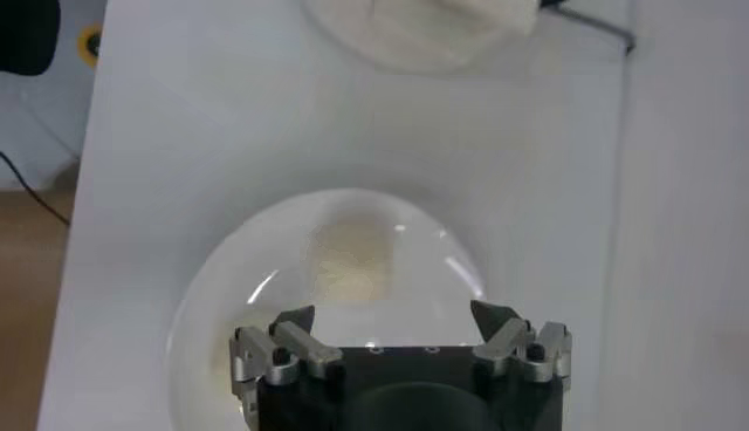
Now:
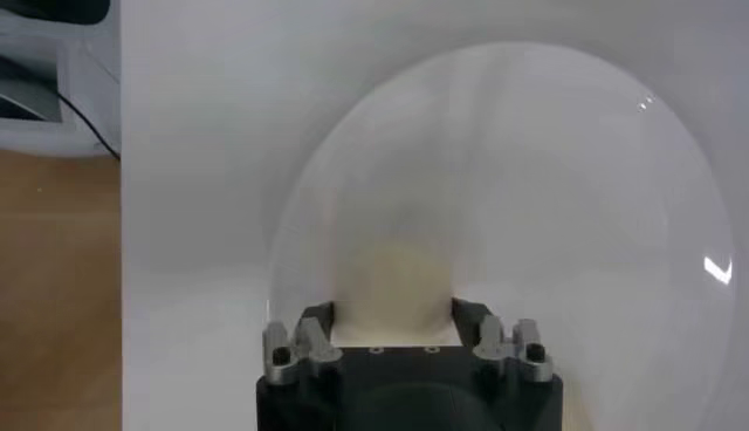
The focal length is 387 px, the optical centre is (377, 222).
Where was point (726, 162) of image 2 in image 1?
[494, 266]
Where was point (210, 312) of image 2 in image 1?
[122, 355]
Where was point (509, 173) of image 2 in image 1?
[347, 268]
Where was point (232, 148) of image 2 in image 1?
[154, 240]
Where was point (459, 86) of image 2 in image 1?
[314, 212]
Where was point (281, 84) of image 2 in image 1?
[195, 200]
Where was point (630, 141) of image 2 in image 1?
[428, 251]
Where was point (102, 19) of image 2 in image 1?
[42, 72]
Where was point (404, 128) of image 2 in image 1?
[276, 236]
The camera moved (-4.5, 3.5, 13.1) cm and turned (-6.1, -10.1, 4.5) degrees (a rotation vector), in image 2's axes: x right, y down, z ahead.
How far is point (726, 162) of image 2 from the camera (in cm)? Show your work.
Match in image 1: (494, 266)
Lens distortion: small
Without the rotation = (494, 266) rotated by (6.1, 10.1, -4.5) degrees = (574, 214)
Parallax in x = 574 - 726 = -152 px
Pixels from centre = 574 - 377 = 197 px
Depth = (focal length · move right - pixels from centre · move ahead) / parallax = (387 · (-4.5) - 197 · 13.1) / (-152) = (-1741.5 - 2580.7) / (-152) = -4322.2 / (-152) = 28.4 cm
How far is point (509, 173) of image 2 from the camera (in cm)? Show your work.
Match in image 1: (347, 268)
Lens distortion: small
Without the rotation = (347, 268) rotated by (6.1, 10.1, -4.5) degrees = (417, 226)
Parallax in x = 417 - 509 = -92 px
Pixels from centre = 417 - 377 = 40 px
Depth = (focal length · move right - pixels from centre · move ahead) / parallax = (387 · (-4.5) - 40 · 13.1) / (-92) = (-1741.5 - 524) / (-92) = -2265.5 / (-92) = 24.6 cm
